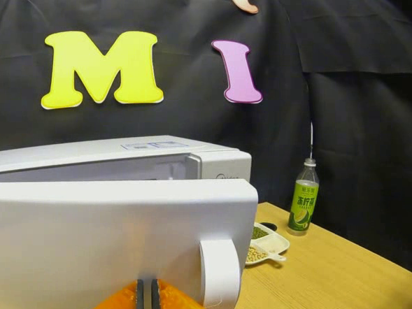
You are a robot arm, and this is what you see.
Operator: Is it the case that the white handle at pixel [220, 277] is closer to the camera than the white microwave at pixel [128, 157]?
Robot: yes
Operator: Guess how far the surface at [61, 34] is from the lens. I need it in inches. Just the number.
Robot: 17.7
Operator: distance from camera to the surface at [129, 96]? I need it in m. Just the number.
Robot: 0.572
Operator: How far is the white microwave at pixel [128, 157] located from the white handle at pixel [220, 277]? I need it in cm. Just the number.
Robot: 15.5
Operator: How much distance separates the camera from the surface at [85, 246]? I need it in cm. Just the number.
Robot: 10.8
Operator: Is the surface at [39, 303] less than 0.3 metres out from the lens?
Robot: yes
